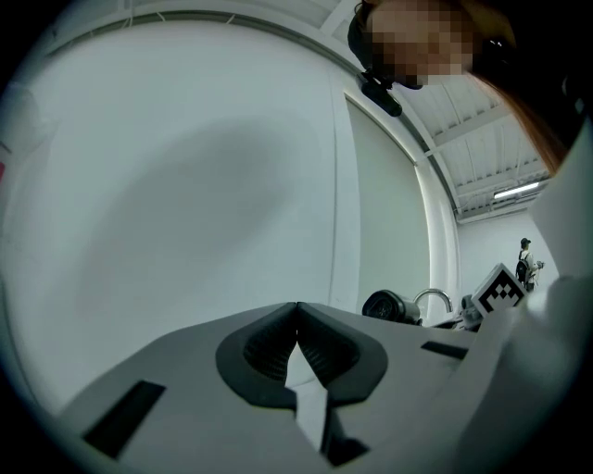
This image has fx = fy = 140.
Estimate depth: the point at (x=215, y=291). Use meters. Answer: About 0.195 m.
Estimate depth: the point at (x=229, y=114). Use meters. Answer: About 0.245 m.
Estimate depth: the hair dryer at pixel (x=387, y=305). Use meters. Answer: About 0.168 m.
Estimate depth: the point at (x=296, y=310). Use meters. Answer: About 0.101 m.
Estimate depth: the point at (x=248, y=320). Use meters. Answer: About 0.075 m.
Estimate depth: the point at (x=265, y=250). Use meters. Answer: About 0.243 m.
